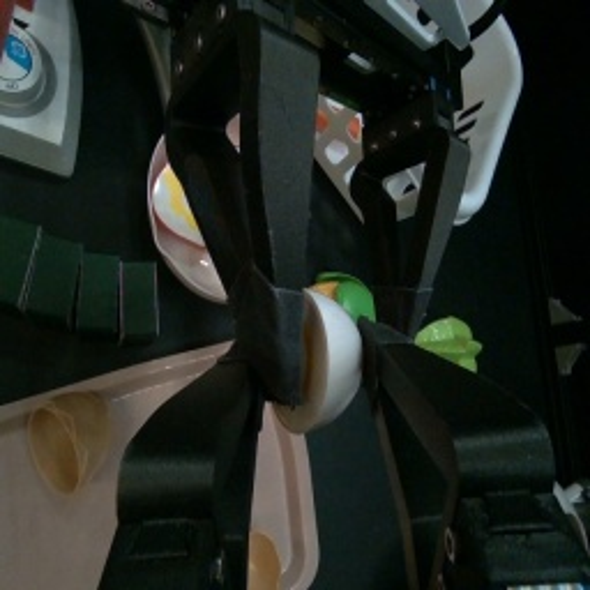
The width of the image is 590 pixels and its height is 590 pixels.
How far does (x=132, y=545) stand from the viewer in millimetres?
68

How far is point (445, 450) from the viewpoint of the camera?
76 mm

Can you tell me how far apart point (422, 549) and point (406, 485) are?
0.013m

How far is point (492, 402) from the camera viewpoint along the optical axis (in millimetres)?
81

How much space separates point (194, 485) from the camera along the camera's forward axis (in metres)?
0.070

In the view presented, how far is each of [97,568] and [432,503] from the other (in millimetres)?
214

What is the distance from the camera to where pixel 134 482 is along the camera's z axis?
70mm

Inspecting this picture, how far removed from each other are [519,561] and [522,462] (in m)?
0.014

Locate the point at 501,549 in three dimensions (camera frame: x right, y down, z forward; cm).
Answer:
(3.7, 3.5, 6.5)

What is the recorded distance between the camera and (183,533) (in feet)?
0.228

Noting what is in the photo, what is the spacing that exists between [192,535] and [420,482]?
0.224 ft

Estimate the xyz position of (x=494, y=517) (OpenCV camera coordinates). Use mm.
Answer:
(38, 32, 69)

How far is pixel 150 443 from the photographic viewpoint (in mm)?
75

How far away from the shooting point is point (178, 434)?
78 mm

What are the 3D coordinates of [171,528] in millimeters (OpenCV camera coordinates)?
(-24, 35, 70)

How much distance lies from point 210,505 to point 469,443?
0.052m

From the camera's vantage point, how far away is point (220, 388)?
3.76 inches
